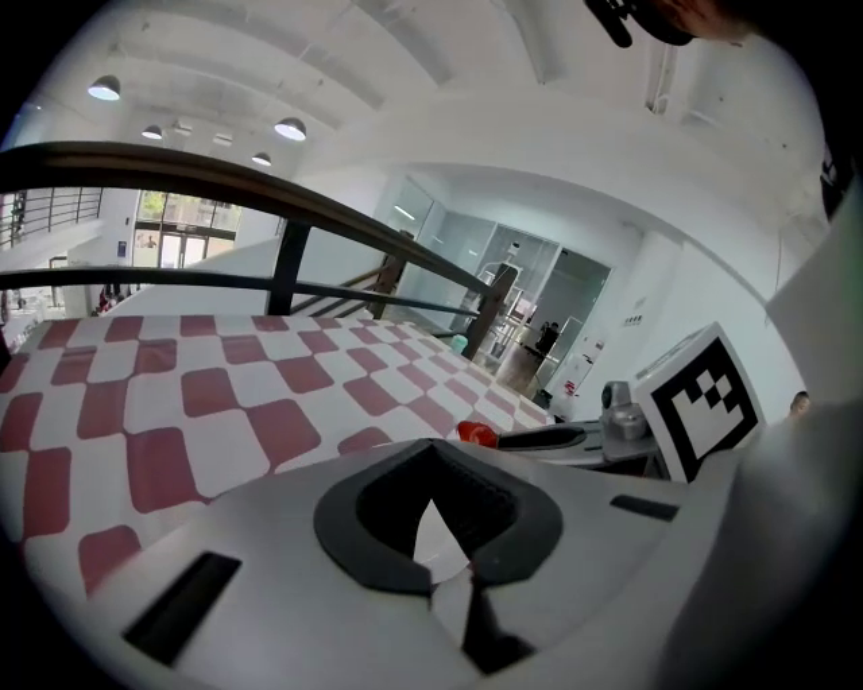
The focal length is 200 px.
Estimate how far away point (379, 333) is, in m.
0.541
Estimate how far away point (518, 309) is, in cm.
326.7
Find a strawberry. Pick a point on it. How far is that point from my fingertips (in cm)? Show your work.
Where the fingertips would meet: pixel (443, 436), depth ≈ 11.0 cm
Strawberry: pixel (475, 433), depth ≈ 15.0 cm
Ahead = object depth - fingertip depth = 15.0 - 11.0 = 4.0 cm
Right of the fingertips ≈ 2.8 cm
Down from the fingertips ≈ 1.8 cm
Distance = √(ahead² + right² + down²) = √(4.0² + 2.8² + 1.8²) = 5.2 cm
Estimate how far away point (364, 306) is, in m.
2.516
